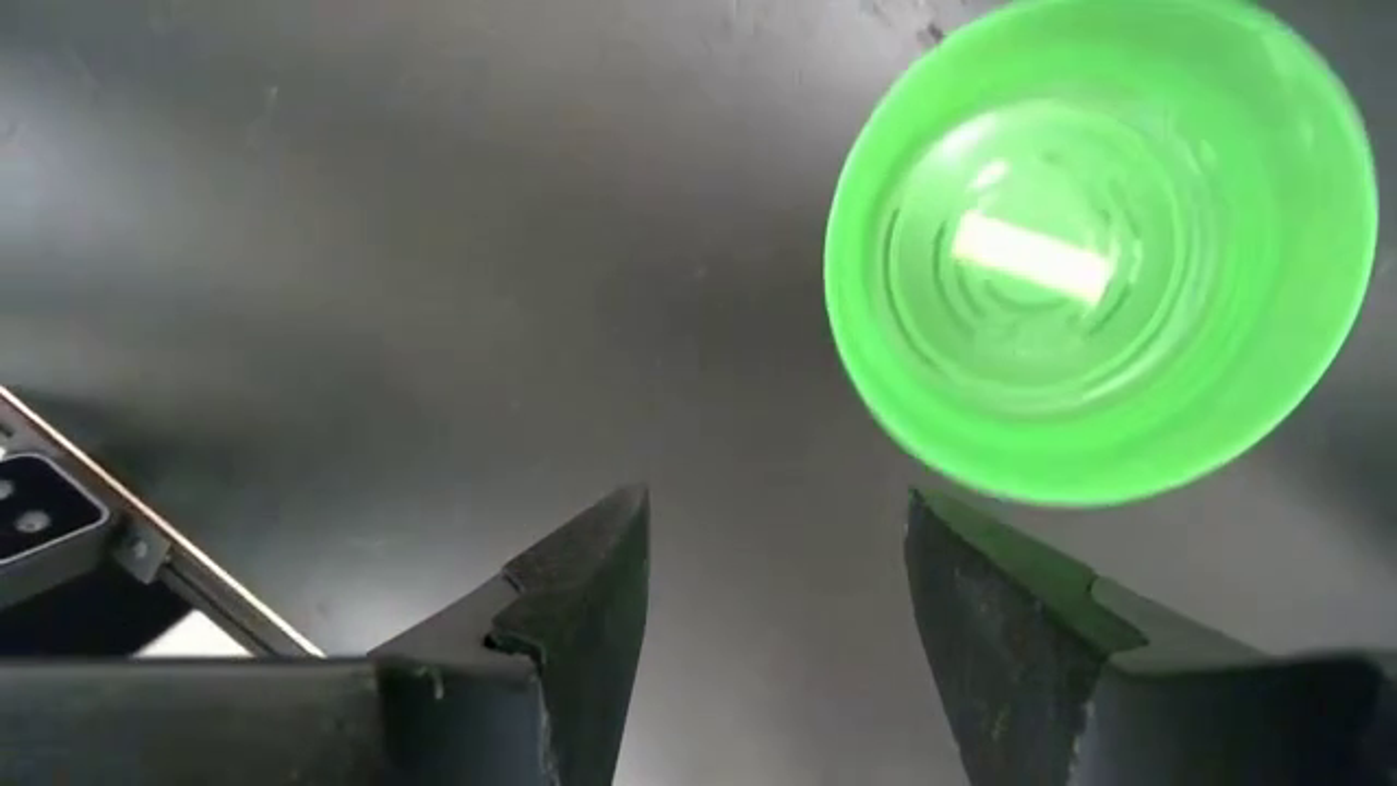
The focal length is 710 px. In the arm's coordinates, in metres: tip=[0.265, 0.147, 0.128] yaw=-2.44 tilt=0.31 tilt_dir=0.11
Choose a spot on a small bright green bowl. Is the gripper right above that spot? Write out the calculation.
Small bright green bowl: at (1103, 241)
Where the gripper would land: (837, 378)
Gap right in the image ≈ 0.077 m
Gap up in the image ≈ 0.046 m
Image right, in the arm's axes = (cos(yaw), sin(yaw)) = (cos(-2.44), sin(-2.44)) = (-0.764, -0.645)
Image up, in the arm's axes = (-sin(yaw), cos(yaw)) = (0.645, -0.764)
Move = gap right × image right + gap up × image up = 0.077 × (-0.764, -0.645) + 0.046 × (0.645, -0.764) = (-0.029, -0.085) m
Target = tip + move = (0.265, 0.147) + (-0.029, -0.085) = (0.236, 0.062) m
Distance to move = √((-0.029)² + (-0.085)²) = 0.090 m
Lined up (within 0.02 m)? 0.090 ≥ 0.02, so no
